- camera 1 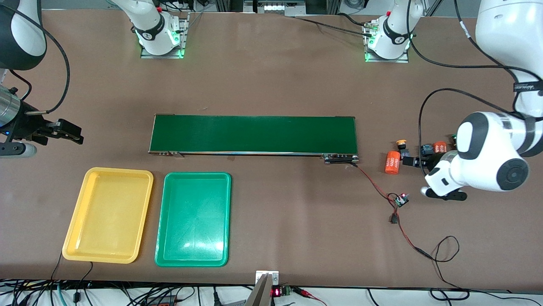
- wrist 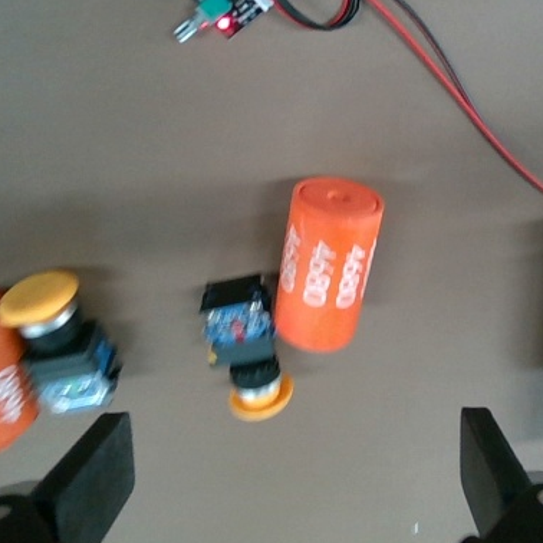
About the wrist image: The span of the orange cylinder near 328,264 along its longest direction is 4 inches.
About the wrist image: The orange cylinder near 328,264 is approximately 2 inches in width.
